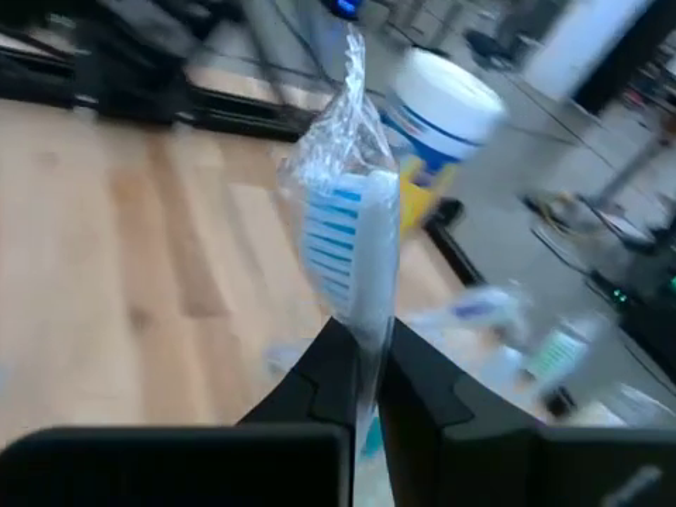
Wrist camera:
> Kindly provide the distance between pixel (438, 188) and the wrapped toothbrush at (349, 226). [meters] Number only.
0.383
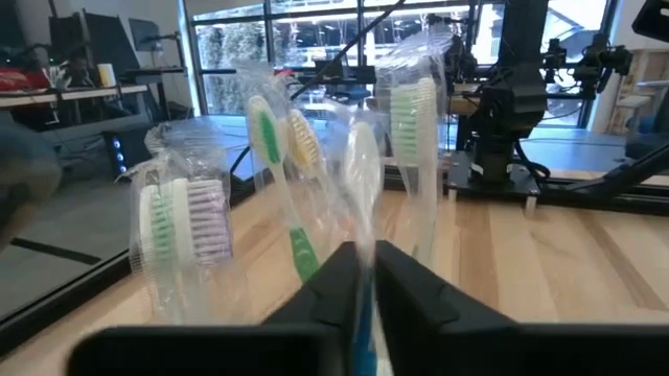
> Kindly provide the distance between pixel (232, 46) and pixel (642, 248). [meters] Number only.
5.127
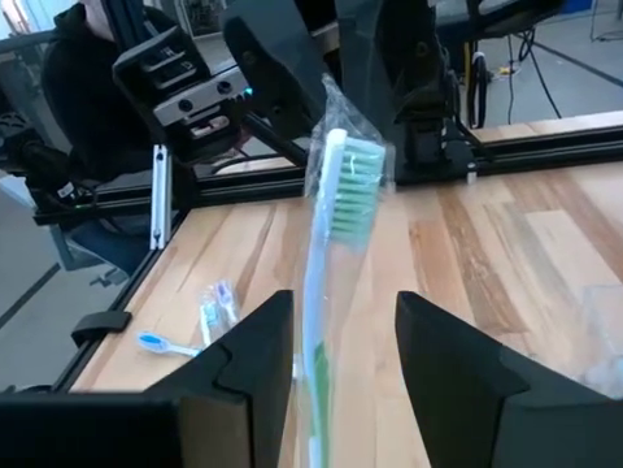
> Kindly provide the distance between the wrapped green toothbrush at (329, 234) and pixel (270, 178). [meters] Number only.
0.560
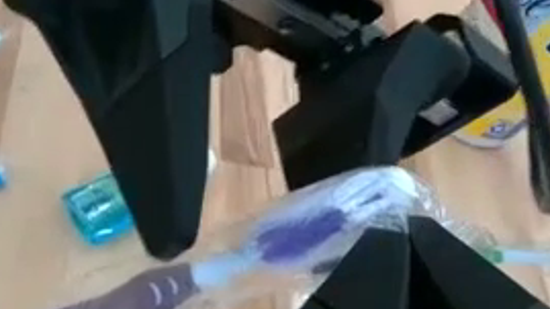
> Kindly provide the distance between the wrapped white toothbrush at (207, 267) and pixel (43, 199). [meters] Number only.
0.284
